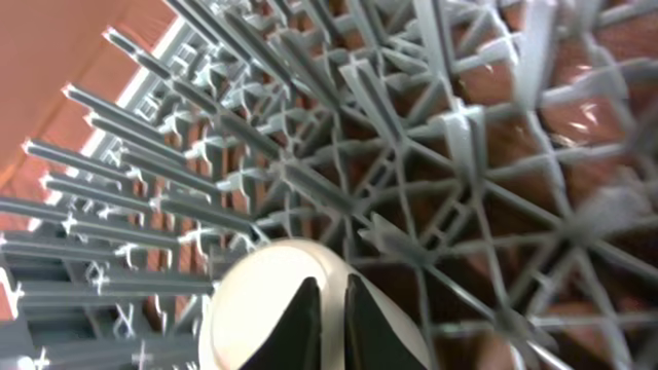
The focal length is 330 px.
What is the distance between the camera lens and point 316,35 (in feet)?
0.880

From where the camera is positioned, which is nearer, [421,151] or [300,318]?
[300,318]

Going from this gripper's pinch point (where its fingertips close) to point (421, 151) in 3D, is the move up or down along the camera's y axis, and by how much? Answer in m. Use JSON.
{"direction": "up", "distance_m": 0.054}

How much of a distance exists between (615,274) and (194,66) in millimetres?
350

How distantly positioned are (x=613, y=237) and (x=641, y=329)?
3.9cm

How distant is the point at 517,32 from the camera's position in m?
0.204

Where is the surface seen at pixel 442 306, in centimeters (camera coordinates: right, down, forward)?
(6.2, 6.6, 17.8)

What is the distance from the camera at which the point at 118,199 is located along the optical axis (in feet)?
0.931

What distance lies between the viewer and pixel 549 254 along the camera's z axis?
0.162m

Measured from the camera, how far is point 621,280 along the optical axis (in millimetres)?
149

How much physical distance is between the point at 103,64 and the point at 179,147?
258mm

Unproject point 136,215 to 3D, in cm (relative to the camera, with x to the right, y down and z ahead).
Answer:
(-17.4, 2.9, 30.4)

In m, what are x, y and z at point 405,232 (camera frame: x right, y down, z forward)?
(0.047, 0.029, 0.196)

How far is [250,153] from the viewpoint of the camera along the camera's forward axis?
10.36 inches

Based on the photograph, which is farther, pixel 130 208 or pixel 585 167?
pixel 130 208

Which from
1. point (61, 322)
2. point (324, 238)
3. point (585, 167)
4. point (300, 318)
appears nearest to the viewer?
point (300, 318)

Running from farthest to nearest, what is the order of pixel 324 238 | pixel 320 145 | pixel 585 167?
pixel 320 145 → pixel 324 238 → pixel 585 167

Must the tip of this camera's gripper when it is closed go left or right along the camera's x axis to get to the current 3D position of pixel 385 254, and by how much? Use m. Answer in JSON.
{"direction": "right", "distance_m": 0.035}

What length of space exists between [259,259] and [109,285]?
0.374ft

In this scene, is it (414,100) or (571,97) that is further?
(414,100)

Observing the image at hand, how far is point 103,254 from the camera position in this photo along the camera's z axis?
0.972 feet

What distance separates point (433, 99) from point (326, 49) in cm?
9.8

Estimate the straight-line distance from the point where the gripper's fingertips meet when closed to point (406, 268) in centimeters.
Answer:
10.8

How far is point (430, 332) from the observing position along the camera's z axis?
0.176m

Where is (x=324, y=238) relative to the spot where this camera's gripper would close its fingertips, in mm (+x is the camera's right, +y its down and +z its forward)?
(-1, 1, 120)

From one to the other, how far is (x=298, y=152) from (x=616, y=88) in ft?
0.608

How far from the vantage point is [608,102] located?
171 millimetres
